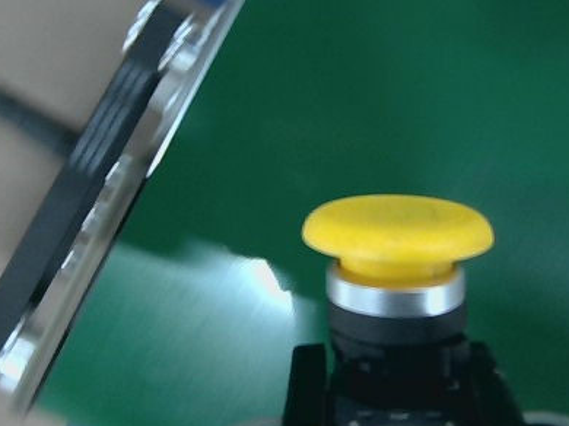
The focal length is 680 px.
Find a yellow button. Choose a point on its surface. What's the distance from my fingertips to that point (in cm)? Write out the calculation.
Where the fingertips would meet: at (389, 385), depth ~ 16.0 cm
Yellow button: at (399, 241), depth ~ 12.6 cm
Forward = object depth - fingertip depth = 12.6 - 16.0 = -3.4 cm
Right of the fingertips ~ -0.1 cm
Down from the fingertips ~ -3.9 cm
Straight-line distance = sqrt(forward**2 + right**2 + down**2) = sqrt((-3.4)**2 + (-0.1)**2 + (-3.9)**2) = 5.2 cm
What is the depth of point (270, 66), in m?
0.18
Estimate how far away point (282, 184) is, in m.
0.19
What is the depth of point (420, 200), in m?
0.14
